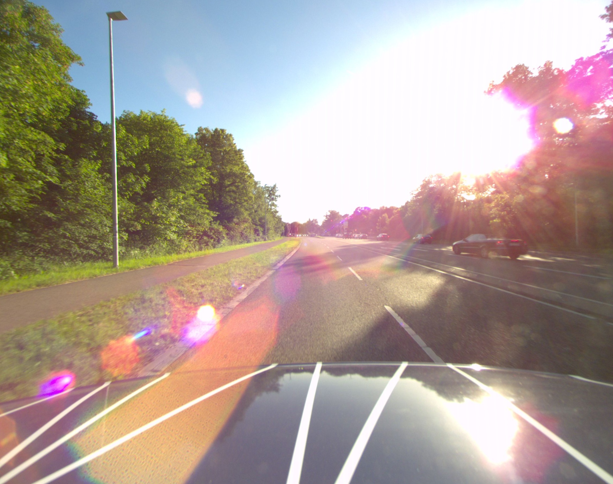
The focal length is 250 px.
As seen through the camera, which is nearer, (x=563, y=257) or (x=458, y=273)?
(x=458, y=273)

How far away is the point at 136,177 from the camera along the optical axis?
1671 centimetres

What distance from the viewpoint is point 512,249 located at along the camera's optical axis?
10968 millimetres

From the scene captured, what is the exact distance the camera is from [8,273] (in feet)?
26.3

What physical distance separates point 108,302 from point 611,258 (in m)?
23.0

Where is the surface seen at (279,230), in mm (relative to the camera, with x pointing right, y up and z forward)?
(-7709, 3372, 75330)

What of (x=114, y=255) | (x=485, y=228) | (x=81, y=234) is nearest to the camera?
(x=81, y=234)

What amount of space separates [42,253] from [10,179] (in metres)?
2.67

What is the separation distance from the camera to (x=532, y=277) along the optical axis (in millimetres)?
8143

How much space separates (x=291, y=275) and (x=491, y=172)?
26.3 metres

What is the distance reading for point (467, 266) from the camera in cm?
1071

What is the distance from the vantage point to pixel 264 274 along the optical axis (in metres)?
10.5

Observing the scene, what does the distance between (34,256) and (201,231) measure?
11431 mm

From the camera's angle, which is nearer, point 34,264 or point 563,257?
point 34,264

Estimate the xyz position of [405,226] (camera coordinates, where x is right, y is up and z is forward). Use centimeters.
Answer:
(2437, 372, 6100)

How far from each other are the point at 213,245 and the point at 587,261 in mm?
25191

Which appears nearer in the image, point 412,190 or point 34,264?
point 34,264

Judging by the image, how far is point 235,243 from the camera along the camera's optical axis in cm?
2927

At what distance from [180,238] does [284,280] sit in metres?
12.0

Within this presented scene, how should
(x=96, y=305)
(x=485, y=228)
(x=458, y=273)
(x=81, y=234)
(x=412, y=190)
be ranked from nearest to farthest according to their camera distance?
(x=96, y=305) → (x=458, y=273) → (x=81, y=234) → (x=485, y=228) → (x=412, y=190)

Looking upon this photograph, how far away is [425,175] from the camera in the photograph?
55891 mm

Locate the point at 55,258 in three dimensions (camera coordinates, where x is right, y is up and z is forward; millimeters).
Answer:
(-9236, -609, 9911)

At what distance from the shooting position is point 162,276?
1048 centimetres
